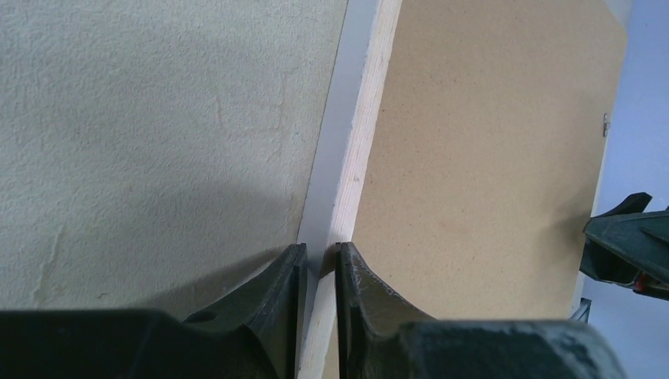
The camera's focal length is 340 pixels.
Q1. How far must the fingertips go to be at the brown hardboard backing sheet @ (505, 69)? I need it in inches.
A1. approx. 7.9 inches

